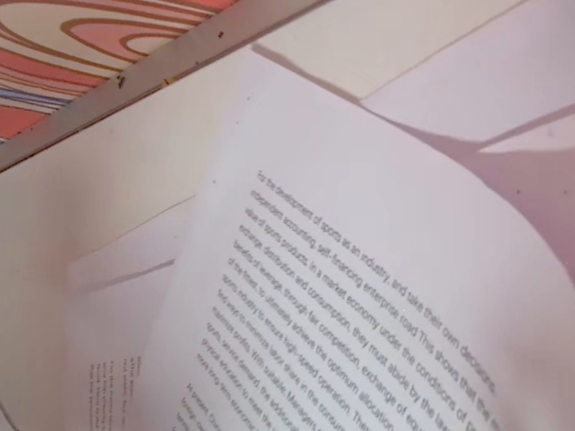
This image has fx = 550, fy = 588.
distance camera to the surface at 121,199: 12.0 inches.
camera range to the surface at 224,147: 9.2 inches.
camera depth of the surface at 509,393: 4.6 inches.
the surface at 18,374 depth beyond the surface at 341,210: 8.6 inches.
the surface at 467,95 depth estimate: 5.5 inches.
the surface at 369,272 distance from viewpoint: 6.3 inches.
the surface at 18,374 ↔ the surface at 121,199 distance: 6.0 inches.
